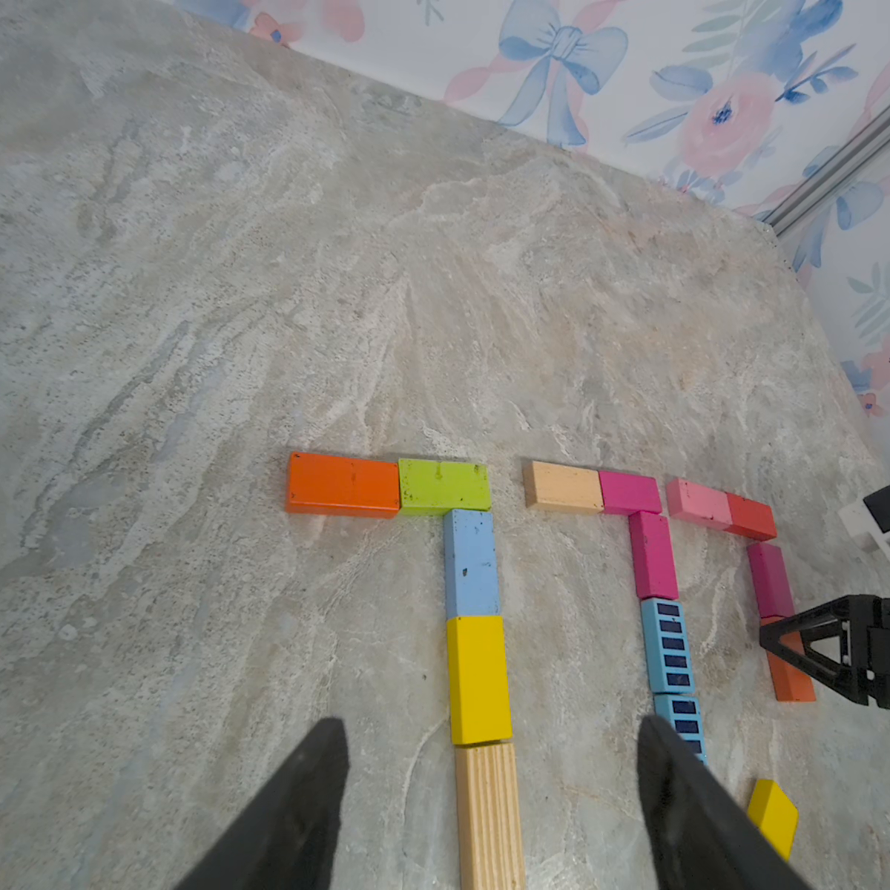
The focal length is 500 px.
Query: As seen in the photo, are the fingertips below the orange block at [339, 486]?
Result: Yes.
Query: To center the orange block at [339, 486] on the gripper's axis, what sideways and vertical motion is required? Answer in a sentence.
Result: You'd move 8.7 centimetres left and 5.4 centimetres down.
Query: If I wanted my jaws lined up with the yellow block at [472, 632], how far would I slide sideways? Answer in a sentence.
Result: It comes to 1.2 centimetres left.
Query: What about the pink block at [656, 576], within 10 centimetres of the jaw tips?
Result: no
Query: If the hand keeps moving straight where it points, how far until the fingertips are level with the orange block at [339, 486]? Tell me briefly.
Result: Still 17.9 centimetres.
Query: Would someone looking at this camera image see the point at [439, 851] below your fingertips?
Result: Yes.
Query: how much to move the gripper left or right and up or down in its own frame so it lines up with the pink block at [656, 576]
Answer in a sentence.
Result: It's 11.9 centimetres right and 15.4 centimetres down in the gripper's frame.
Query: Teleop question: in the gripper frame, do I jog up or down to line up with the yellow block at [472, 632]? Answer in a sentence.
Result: Move the gripper down.
